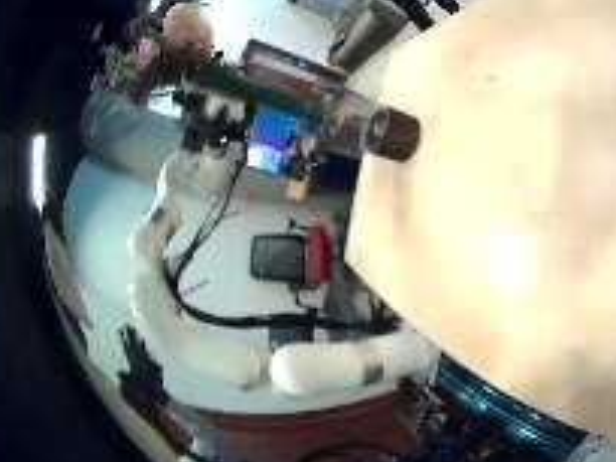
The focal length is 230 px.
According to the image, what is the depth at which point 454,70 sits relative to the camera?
318 millimetres

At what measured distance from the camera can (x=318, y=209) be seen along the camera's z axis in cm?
316.8

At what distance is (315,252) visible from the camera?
2.144 meters

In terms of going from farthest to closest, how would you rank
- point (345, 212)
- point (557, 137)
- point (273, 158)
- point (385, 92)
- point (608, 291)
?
point (345, 212)
point (273, 158)
point (385, 92)
point (557, 137)
point (608, 291)

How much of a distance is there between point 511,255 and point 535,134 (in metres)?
0.174

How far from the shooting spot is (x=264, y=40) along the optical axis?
3.343 metres

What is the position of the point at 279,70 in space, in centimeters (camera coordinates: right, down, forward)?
(-76.8, -260.0, 359.8)

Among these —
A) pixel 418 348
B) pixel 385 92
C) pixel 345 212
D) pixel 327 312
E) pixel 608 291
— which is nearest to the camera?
pixel 608 291

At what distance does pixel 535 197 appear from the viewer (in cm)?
17.5

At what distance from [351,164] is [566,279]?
7.260ft

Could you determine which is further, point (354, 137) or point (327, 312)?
point (327, 312)

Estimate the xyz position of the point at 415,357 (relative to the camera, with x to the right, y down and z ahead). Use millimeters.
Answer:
(187, 279, 434)

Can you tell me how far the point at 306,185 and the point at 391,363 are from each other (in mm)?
1132

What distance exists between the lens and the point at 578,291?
0.127 meters

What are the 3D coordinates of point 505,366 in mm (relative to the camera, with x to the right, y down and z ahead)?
(229, 216, 221)

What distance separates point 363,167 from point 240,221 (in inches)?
89.46

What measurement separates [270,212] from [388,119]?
264.8cm

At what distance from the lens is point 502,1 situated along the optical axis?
0.171 meters

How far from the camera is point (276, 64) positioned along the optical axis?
355.5 cm

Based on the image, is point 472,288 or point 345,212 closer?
point 472,288

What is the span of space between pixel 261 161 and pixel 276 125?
362 mm

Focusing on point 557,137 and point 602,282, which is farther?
point 557,137

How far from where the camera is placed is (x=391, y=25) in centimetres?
199.0
